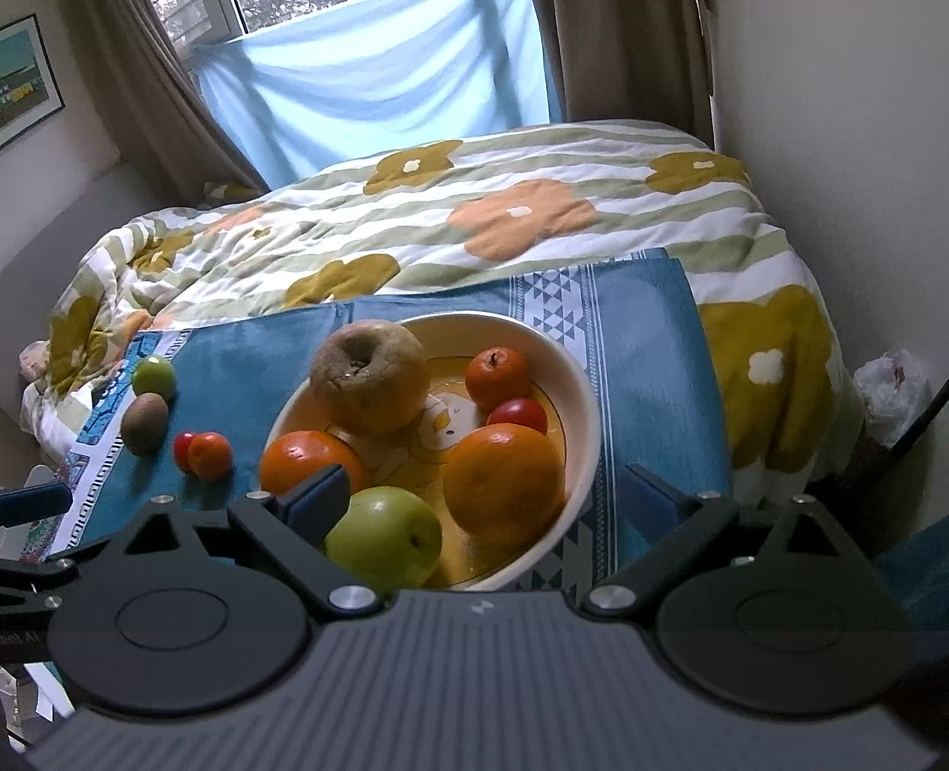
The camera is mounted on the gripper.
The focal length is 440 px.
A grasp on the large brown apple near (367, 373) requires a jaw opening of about seven centimetres.
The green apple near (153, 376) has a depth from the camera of thirty-five centimetres.
